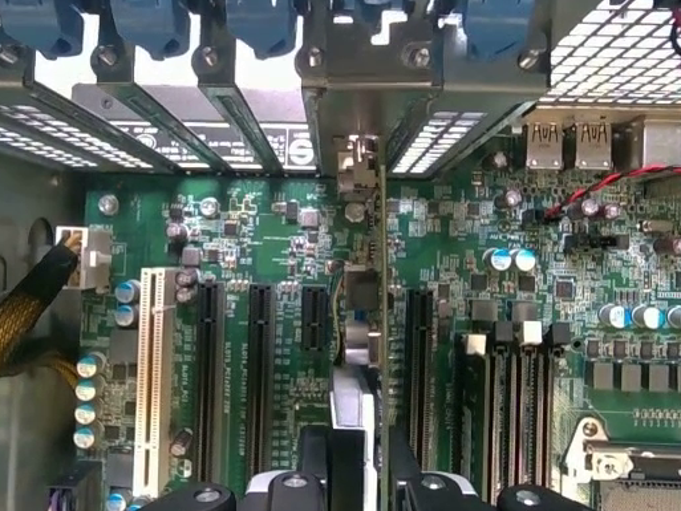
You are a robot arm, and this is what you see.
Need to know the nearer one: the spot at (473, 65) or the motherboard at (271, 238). spot at (473, 65)
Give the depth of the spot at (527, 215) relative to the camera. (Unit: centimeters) 21.1
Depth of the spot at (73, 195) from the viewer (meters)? 0.211
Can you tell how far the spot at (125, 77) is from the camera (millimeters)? 101
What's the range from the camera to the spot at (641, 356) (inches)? 8.3
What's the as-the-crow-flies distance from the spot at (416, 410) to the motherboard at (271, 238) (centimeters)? 8.8
